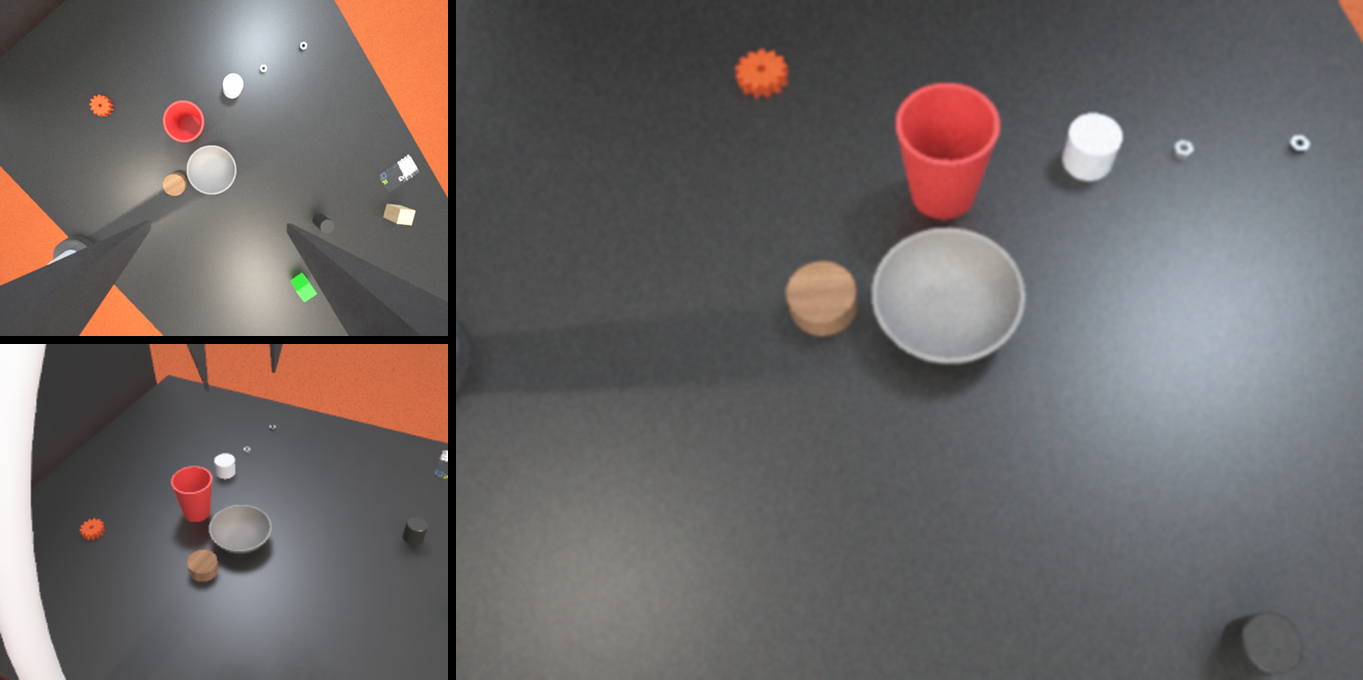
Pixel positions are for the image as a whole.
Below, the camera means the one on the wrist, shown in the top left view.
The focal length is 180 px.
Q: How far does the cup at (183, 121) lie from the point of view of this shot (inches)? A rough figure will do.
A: about 16 in
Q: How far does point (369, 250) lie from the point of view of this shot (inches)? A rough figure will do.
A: about 18 in
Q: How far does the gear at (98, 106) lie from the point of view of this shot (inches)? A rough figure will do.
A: about 15 in
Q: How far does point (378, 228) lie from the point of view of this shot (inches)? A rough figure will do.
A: about 18 in
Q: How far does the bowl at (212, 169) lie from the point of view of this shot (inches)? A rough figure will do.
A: about 16 in
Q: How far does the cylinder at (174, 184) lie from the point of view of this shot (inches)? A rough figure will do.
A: about 16 in
